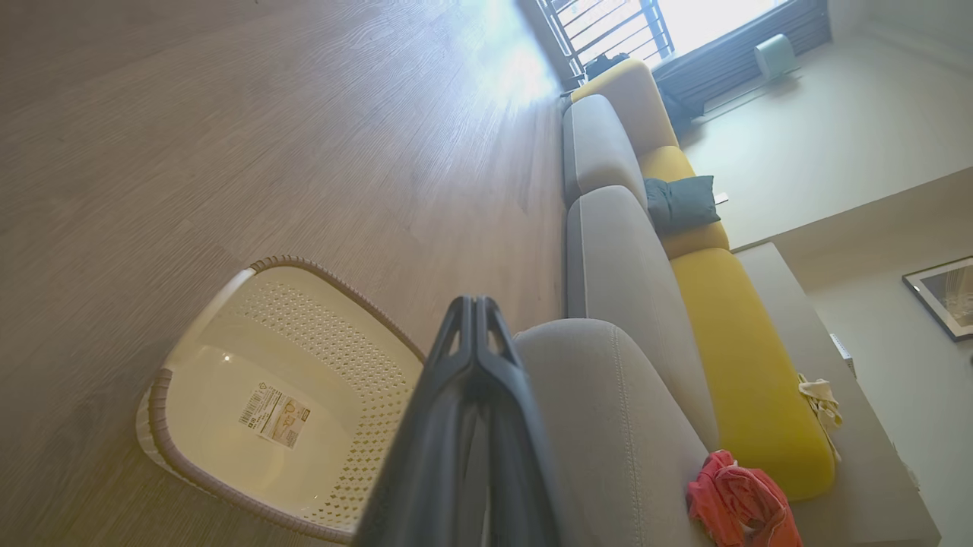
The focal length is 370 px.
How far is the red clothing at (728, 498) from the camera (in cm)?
50.1
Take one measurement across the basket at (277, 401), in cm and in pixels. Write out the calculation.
True span ≈ 23.5 cm
Edge pixels: (231, 502), (334, 278)
Span in the image = √((334 − 231)² + (502 − 278)²) = 247 px
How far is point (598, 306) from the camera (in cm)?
127.5
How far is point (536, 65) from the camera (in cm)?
255.6
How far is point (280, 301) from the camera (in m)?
0.464
